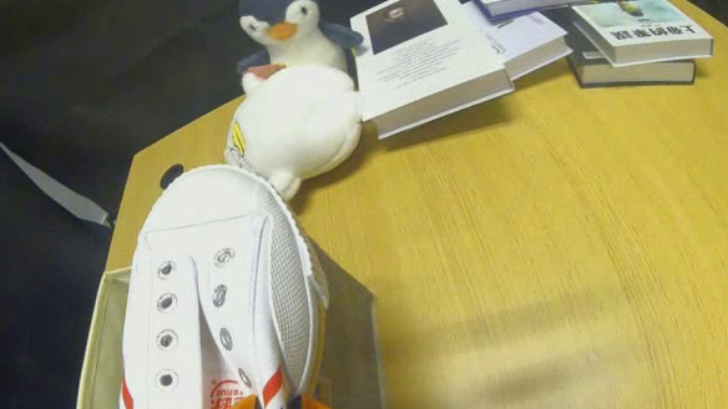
camera-to-storage box at pixel [92, 374] distance (cm)	23.7
closest between the white canvas shoe at pixel [216, 299] and the plush penguin at pixel [293, 87]	white canvas shoe
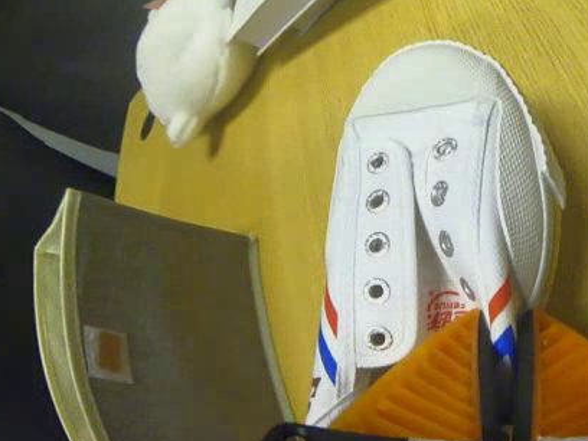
camera-to-pixel [532, 241] distance (cm)	13.1
closest between the plush penguin at pixel [188, 20] and the grey storage box at pixel [162, 345]	grey storage box
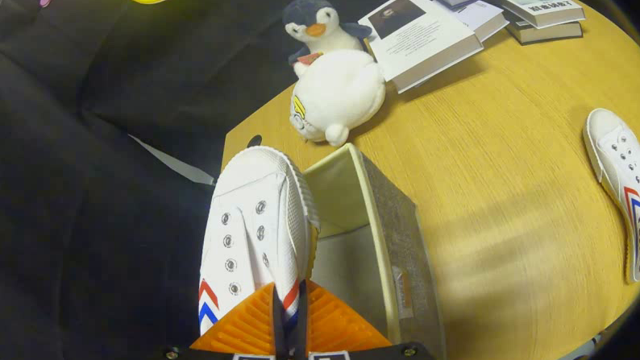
camera-to-shoe at pixel [250, 235] distance (cm)	14.9
closest between the storage box at pixel [387, 235] and the penguin at pixel [318, 26]	storage box
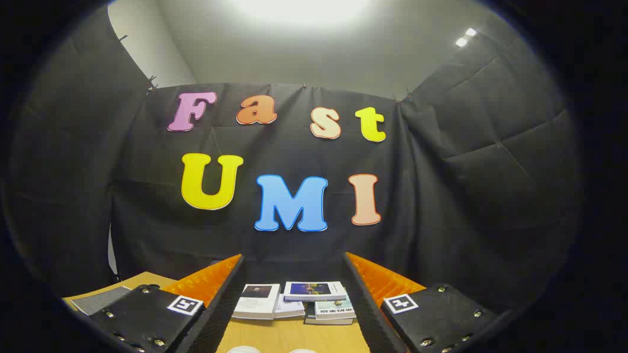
camera-to-pixel [245, 50] distance (cm)	193.1
closest between pixel [423, 142] and pixel [252, 305]	pixel [252, 305]
